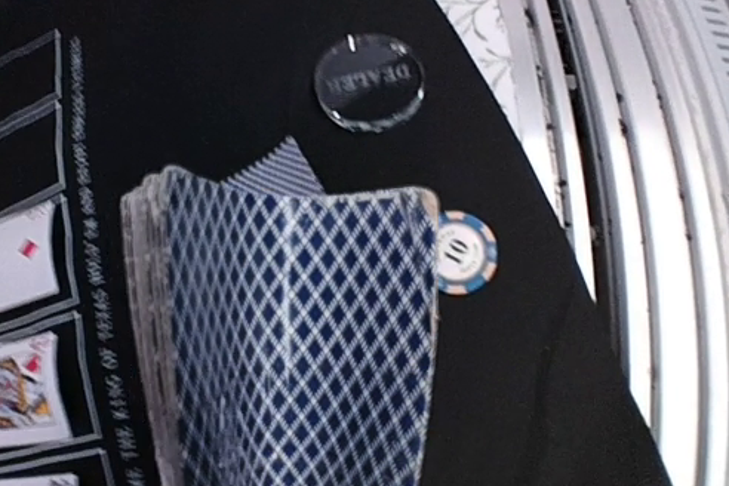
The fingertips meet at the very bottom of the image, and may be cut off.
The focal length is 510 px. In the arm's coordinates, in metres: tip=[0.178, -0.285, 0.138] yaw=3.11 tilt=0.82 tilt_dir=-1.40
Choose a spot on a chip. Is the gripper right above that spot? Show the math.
Chip: at (465, 239)
Where the gripper would land: (294, 485)
Gap right in the picture ≈ 0.056 m
Gap up in the picture ≈ 0.092 m
Picture right, in the arm's axes = (cos(yaw), sin(yaw)) = (cos(3.11), sin(3.11)) = (-1.000, 0.032)
Picture up, in the arm's axes = (-sin(yaw), cos(yaw)) = (-0.032, -1.000)
Move = gap right * picture right + gap up * picture up = 0.056 * (-1.000, 0.032) + 0.092 * (-0.032, -1.000) = (-0.059, -0.090) m
New position = tip + move = (0.178, -0.285) + (-0.059, -0.090) = (0.119, -0.375) m
Distance to move = sqrt((-0.059)^2 + (-0.090)^2) = 0.108 m
Lined up (within 0.02 m)? 0.108 >= 0.02, so no
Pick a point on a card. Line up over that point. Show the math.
Card: at (8, 383)
Where the gripper would land: (294, 485)
Gap right in the picture ≈ -0.197 m
Gap up in the picture ≈ 0.021 m
Picture right, in the arm's axes = (cos(yaw), sin(yaw)) = (cos(3.11), sin(3.11)) = (-1.000, 0.032)
Picture up, in the arm's axes = (-sin(yaw), cos(yaw)) = (-0.032, -1.000)
Move = gap right * picture right + gap up * picture up = -0.197 * (-1.000, 0.032) + 0.021 * (-0.032, -1.000) = (0.196, -0.027) m
New position = tip + move = (0.178, -0.285) + (0.196, -0.027) = (0.374, -0.312) m
Distance to move = sqrt(0.196^2 + (-0.027)^2) = 0.198 m
Lined up already (within 0.02 m)? 0.198 >= 0.02, so no
